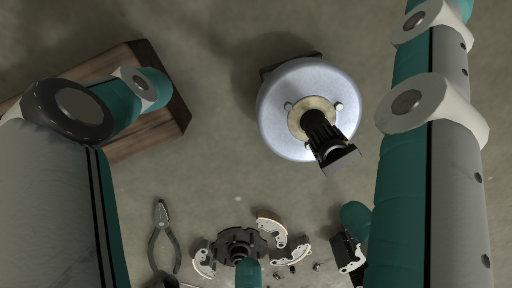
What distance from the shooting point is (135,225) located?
0.397 meters

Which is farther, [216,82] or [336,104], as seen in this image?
[216,82]

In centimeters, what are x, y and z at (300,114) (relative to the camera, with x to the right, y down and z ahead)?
(4.5, -3.0, 24.5)

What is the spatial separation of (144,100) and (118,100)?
1.4 centimetres

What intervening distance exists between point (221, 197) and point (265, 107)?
0.188 metres

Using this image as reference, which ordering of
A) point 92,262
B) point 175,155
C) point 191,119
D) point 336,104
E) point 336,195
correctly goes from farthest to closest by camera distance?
point 336,195
point 175,155
point 191,119
point 336,104
point 92,262

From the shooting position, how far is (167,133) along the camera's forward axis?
26.1cm

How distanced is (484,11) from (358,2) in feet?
0.482

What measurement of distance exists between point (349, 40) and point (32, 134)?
305 mm

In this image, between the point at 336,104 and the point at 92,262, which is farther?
the point at 336,104

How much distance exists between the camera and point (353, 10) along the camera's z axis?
10.61 inches

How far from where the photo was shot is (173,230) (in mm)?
406

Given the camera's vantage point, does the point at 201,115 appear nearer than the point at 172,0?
No

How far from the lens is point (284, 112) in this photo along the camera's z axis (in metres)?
0.250

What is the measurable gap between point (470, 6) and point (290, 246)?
41.6cm

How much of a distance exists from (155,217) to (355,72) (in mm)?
354

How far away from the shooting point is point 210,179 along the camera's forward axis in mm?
363

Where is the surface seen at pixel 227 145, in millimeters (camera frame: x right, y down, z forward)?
(-40, 2, 338)

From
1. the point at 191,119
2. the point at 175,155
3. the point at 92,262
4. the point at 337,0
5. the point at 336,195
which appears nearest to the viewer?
the point at 92,262

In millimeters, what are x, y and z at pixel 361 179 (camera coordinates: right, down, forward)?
(162, 55, 375)

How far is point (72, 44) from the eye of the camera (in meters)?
0.273

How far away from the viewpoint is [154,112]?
25.0 cm

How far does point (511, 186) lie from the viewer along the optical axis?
1.295ft
